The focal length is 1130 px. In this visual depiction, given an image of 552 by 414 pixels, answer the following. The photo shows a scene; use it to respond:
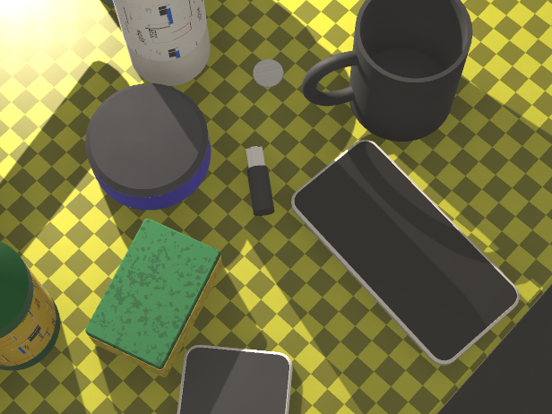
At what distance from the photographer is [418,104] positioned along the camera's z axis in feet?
2.45

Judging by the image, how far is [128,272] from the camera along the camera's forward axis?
0.74m

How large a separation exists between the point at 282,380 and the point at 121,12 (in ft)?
0.86

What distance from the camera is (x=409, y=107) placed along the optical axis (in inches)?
29.54

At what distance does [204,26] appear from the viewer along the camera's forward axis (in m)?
0.79

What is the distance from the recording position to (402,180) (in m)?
0.79

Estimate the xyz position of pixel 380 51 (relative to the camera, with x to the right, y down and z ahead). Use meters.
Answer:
(0.076, -0.113, 0.823)

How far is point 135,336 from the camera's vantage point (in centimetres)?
72.6

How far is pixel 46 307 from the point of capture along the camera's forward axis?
719 mm

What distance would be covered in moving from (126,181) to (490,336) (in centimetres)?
26.4

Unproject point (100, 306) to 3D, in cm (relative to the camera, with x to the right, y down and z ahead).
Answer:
(-11.4, 6.4, 73.3)

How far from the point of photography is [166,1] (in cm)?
71.3

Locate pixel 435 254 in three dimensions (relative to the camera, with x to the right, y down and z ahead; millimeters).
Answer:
(108, 32, 767)

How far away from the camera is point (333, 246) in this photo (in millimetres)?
770
